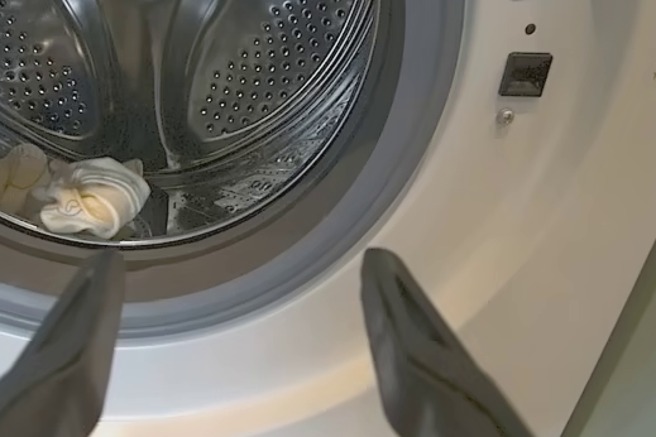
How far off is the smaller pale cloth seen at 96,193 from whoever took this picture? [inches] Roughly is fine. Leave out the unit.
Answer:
16
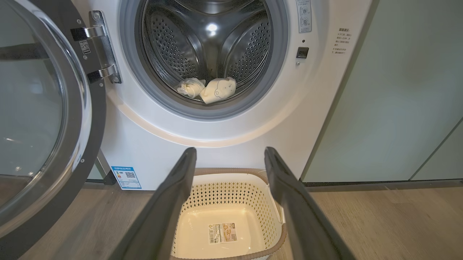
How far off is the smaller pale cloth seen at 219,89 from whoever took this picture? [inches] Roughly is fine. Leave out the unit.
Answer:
19
